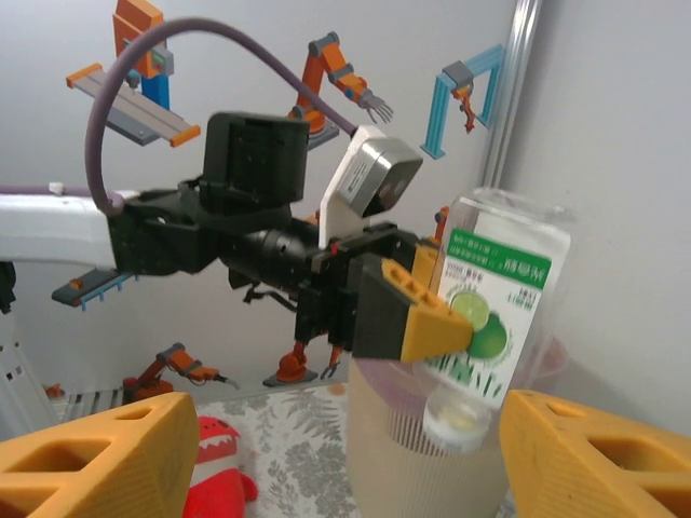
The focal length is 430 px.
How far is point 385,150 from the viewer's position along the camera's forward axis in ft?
0.796

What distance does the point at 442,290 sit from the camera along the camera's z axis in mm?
240

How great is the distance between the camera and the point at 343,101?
29.63 inches

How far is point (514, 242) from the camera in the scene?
8.29 inches

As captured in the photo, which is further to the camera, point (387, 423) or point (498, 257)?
point (387, 423)

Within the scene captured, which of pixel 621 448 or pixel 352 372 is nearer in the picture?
pixel 621 448

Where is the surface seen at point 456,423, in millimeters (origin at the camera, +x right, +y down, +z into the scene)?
(65, 98, 250)

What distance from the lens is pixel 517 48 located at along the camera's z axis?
2.625 ft

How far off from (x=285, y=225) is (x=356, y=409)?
0.368m

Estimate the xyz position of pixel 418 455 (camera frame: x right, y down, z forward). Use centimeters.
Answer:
(8.4, 23.1, 49.4)

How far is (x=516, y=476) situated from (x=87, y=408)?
0.862 m

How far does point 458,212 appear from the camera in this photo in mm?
226

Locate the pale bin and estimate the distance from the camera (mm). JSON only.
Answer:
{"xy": [410, 475], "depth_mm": 511}

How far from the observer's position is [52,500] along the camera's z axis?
0.055 metres

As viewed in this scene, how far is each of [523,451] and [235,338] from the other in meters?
0.824

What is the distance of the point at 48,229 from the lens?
1.085ft

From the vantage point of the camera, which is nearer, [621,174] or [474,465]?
[474,465]

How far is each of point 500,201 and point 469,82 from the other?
0.692 meters
